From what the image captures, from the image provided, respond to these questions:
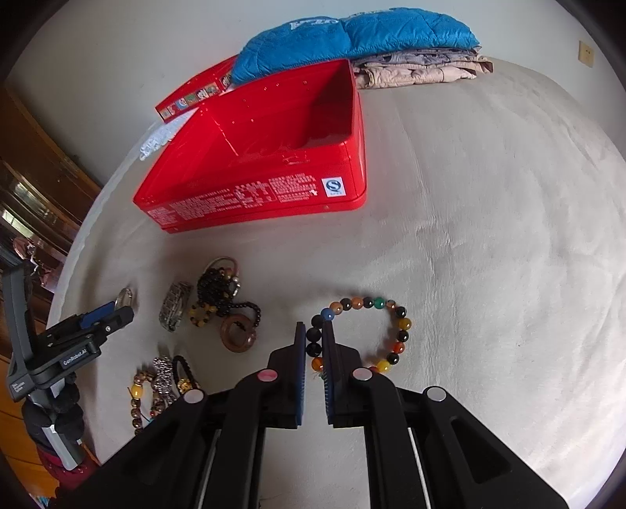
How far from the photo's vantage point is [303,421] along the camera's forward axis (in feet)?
0.439

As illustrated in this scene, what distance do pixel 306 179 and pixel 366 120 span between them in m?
0.157

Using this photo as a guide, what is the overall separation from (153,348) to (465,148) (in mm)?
381

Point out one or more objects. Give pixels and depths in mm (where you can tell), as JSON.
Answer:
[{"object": "multicoloured bead bracelet", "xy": [391, 337]}, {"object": "open red tin", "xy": [305, 188], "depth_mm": 180}]

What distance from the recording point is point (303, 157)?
0.152m

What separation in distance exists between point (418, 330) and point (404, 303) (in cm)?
2.1

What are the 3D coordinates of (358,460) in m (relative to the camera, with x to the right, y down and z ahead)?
(0.029, 0.121, 0.113)

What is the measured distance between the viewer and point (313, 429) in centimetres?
13.0

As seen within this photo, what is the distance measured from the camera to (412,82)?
26.5 centimetres

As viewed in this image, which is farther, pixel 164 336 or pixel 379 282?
pixel 164 336

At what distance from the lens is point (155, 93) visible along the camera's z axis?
1.918 ft

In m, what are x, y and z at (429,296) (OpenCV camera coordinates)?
(0.078, 0.020, 0.147)

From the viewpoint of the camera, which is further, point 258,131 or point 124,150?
point 124,150

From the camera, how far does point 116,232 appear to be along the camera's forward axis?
333mm

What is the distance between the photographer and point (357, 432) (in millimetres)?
122

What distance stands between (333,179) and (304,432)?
178 millimetres

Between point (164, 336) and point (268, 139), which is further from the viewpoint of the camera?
point (268, 139)

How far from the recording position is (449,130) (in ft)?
0.689
